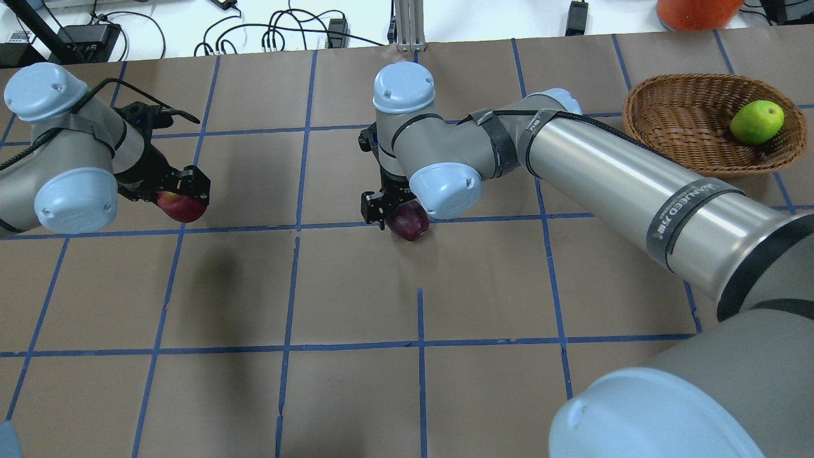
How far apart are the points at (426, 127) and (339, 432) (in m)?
0.521
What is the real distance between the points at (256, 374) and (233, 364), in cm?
5.0
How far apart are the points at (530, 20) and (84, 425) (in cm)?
134.4
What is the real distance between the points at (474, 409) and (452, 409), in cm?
3.6
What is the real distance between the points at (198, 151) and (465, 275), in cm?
64.6
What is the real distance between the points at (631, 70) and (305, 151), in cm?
75.6
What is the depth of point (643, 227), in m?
0.361
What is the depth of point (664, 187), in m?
0.351
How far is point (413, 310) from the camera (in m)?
0.808
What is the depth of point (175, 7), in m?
1.300
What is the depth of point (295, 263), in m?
0.863
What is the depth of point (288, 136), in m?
0.989
